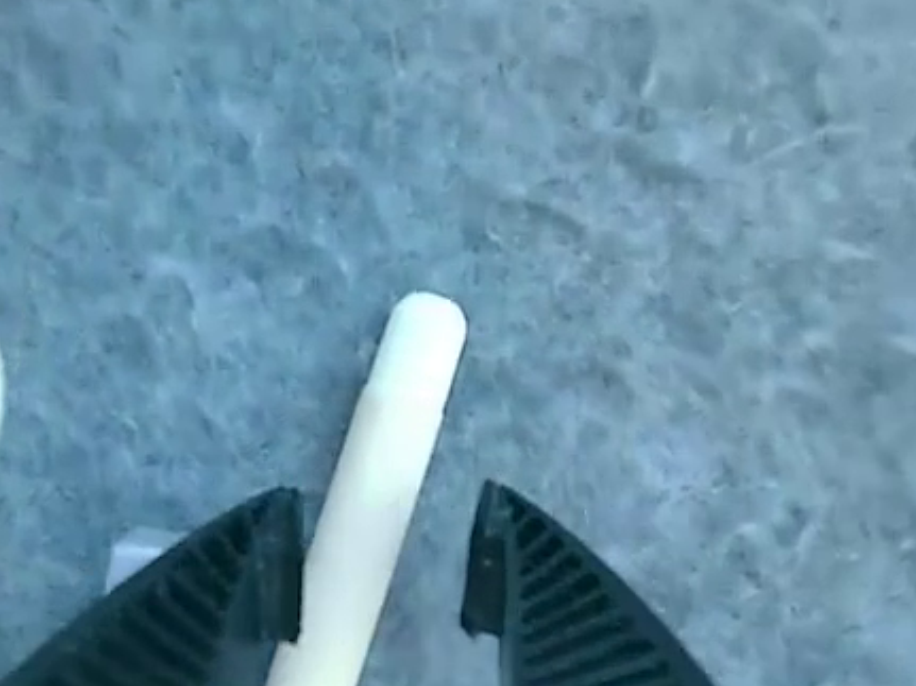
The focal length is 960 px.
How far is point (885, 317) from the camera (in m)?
0.138
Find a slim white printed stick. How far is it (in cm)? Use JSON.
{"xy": [398, 417], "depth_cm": 13.3}
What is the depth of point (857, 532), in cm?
13.6
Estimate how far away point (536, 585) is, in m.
0.106
